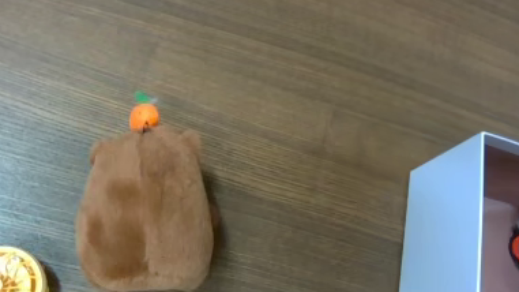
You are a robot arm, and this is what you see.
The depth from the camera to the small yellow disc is 27.2 centimeters.
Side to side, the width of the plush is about 7.7 centimeters.
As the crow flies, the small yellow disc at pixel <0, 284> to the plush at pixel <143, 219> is 10.6 centimeters.
